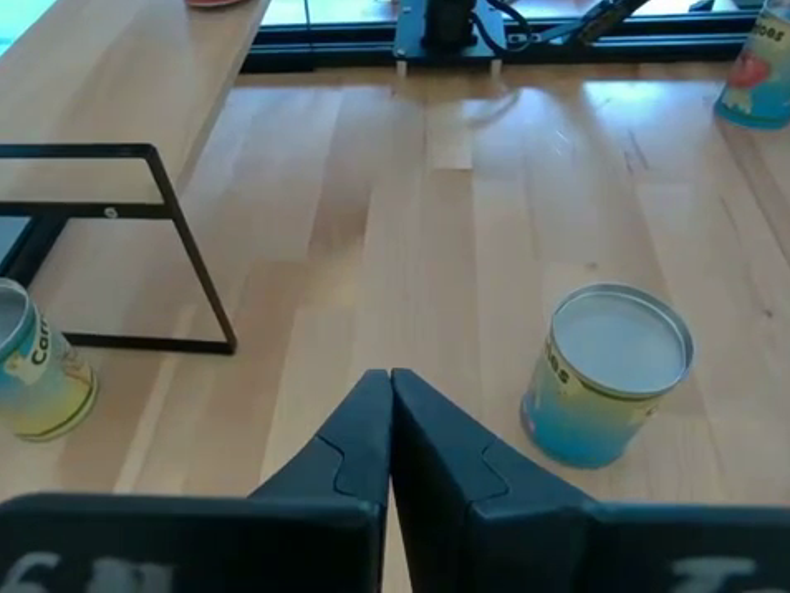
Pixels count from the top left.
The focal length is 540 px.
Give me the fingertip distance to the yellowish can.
284mm

